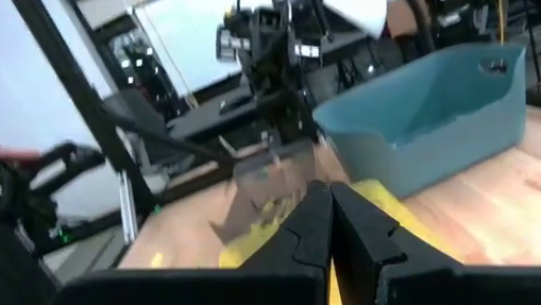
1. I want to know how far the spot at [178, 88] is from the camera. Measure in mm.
3477 mm
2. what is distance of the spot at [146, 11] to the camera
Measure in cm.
325.4 cm
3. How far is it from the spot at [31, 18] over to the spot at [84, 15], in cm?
330.0 cm
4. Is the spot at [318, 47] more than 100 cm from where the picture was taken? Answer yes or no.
no
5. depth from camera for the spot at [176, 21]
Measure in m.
3.253 m
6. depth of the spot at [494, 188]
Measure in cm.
37.5 cm
